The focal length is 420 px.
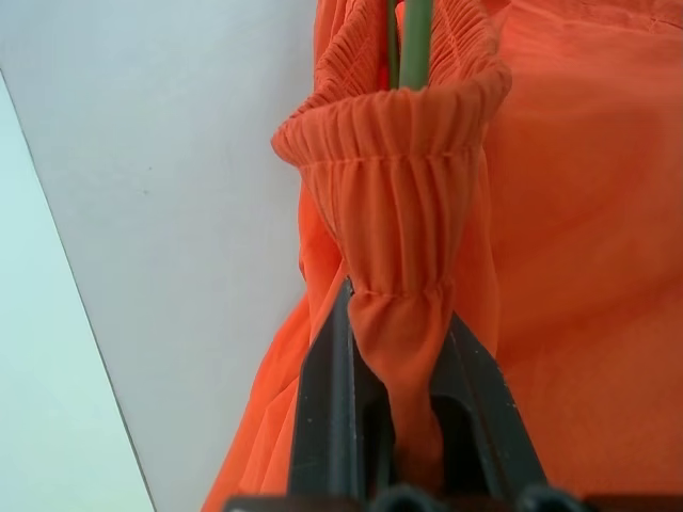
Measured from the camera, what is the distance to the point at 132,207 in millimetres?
333

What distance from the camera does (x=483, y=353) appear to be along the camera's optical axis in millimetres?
66

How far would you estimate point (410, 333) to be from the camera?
6.1 centimetres

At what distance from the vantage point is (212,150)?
31.5 cm

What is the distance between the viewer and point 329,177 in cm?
6.3

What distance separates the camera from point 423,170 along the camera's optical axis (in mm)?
57

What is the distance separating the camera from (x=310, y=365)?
0.208 ft

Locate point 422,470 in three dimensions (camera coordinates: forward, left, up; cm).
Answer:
(6.4, -1.2, -3.3)

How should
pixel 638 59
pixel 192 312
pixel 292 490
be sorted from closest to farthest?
pixel 292 490
pixel 638 59
pixel 192 312

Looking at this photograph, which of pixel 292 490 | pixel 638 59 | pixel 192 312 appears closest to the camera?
pixel 292 490

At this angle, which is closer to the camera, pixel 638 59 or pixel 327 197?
pixel 327 197

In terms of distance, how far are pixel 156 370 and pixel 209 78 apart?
0.740 feet

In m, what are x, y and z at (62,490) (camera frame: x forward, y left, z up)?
(0.309, 0.210, -0.177)

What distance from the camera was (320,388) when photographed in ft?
0.199

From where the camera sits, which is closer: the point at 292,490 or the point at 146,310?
the point at 292,490

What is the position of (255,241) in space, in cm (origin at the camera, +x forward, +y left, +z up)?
(28.6, 5.9, 0.9)

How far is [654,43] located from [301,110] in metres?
0.197

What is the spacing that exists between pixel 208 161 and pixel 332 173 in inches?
10.89

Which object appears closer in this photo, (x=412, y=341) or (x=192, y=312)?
(x=412, y=341)

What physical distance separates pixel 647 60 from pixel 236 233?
0.799ft

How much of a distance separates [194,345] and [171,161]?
0.473 feet

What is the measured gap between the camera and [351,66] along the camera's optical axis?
0.089 metres
